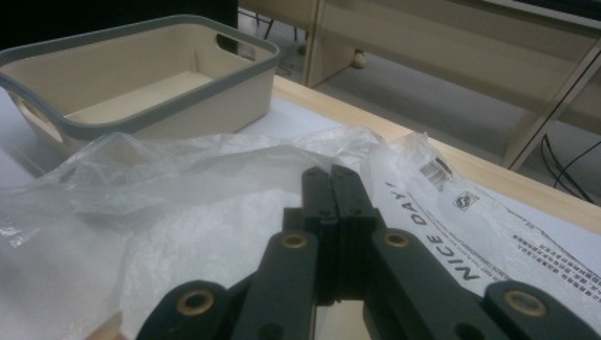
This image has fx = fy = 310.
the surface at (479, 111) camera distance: 83.3 in
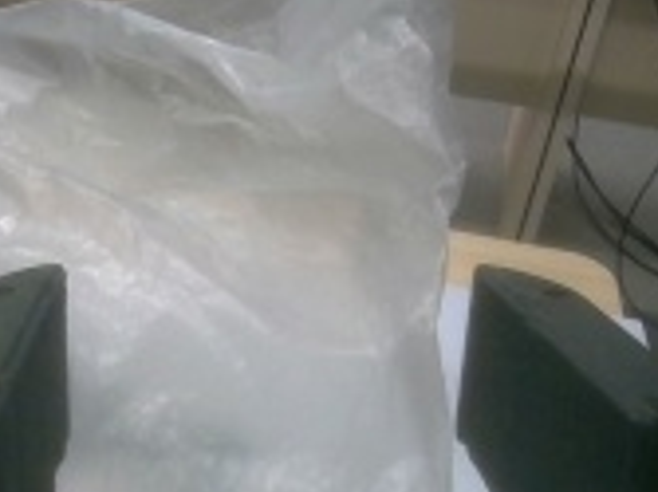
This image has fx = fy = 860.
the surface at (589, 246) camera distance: 76.9 in
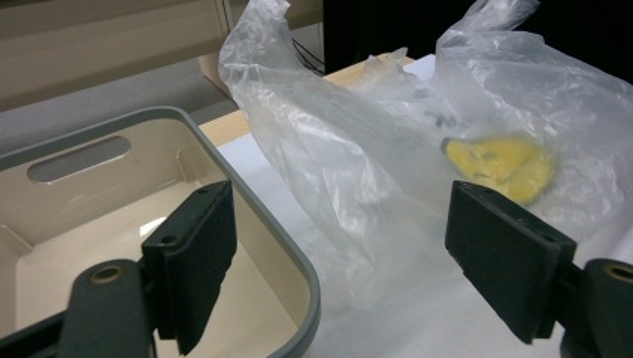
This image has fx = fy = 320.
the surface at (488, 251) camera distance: 3.2 in
